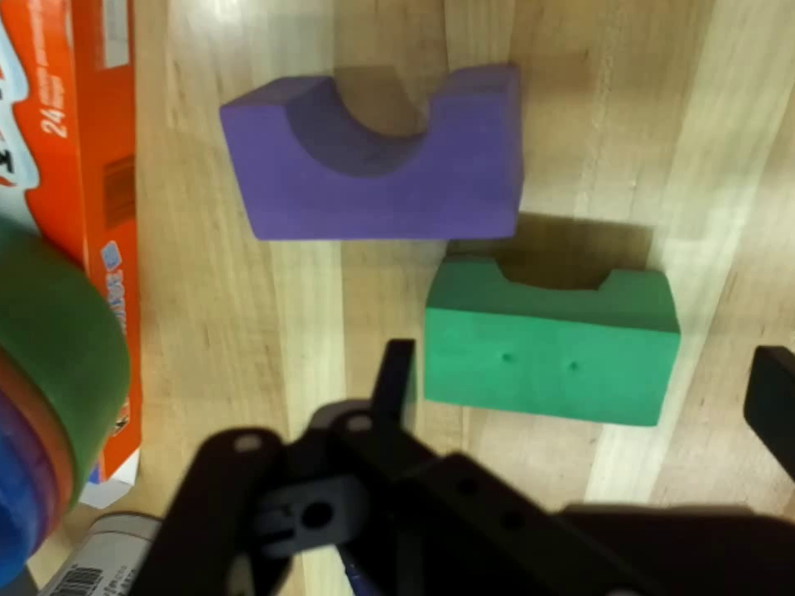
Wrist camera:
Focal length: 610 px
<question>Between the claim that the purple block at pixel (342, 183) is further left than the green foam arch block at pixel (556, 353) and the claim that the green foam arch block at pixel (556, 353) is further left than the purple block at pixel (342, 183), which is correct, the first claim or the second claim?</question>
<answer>the first claim</answer>
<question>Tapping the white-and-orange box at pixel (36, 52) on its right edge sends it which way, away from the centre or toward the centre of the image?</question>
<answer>away from the centre</answer>
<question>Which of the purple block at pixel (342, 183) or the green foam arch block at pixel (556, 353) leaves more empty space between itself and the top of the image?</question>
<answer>the green foam arch block</answer>
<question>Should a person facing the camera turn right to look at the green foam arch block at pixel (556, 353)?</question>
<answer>no</answer>
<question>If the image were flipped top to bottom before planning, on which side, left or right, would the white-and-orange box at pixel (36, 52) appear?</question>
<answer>left</answer>
